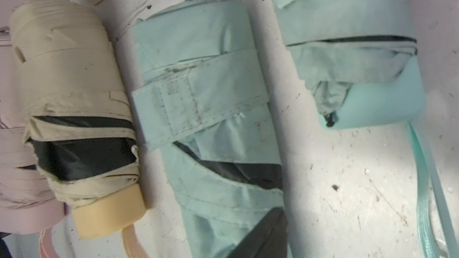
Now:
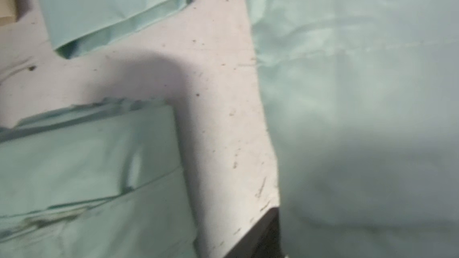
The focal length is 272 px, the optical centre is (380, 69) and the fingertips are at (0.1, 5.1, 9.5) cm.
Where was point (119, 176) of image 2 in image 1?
[218, 42]
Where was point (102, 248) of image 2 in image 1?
[212, 87]
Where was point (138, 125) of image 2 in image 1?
[227, 10]
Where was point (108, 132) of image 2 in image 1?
[209, 12]
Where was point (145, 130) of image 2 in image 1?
[231, 14]
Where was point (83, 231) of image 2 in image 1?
[200, 75]
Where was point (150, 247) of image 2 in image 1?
[241, 92]
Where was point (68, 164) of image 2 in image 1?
[187, 33]
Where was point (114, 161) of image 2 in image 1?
[214, 31]
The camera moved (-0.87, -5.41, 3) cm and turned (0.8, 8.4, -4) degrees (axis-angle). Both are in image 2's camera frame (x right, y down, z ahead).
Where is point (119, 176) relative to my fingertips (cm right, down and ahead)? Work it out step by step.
In image 1: (218, 42)
Lens distortion: small
With the camera's turn undone = (218, 42) rotated by (-0.8, -8.4, 4) degrees = (161, 29)
Parallax in y = 29 − 176 = -147 px
Pixels from centre = 29 − 69 = -40 px
Depth = (focal length × move down − pixels from centre × move ahead) ÷ parallax = (272 × (-5.41) − (-40) × 3) ÷ (-147) = (-1471.52 − (-120)) ÷ (-147) = -1351.52 ÷ (-147) = 9.2 cm
Right of the camera ≈ -8.9 cm
Down from the camera ≈ 3.4 cm
From the fingertips = (right, down, depth) − fingertips = (-8.9, 3.4, 9.2) − (0.1, 5.1, 9.5) = (-9.0, -1.7, -0.3) cm
Between the fingers? no
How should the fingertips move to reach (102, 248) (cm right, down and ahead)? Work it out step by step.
In image 1: (212, 87)
Lens distortion: small
With the camera's turn undone = (212, 87) rotated by (-0.8, -8.4, 4) degrees = (150, 78)
Parallax in y = 78 − 248 = -170 px
Pixels from centre = 78 − 69 = 9 px
Depth = (focal length × move down − pixels from centre × move ahead) ÷ parallax = (272 × (-5.41) − 9 × 3) ÷ (-170) = (-1471.52 − 27) ÷ (-170) = -1498.52 ÷ (-170) = 8.8 cm
Right of the camera ≈ -9.1 cm
Down from the camera ≈ 5.4 cm
From the fingertips = (right, down, depth) − fingertips = (-9.1, 5.4, 8.8) − (0.1, 5.1, 9.5) = (-9.2, 0.3, -0.7) cm
Between the fingers? no
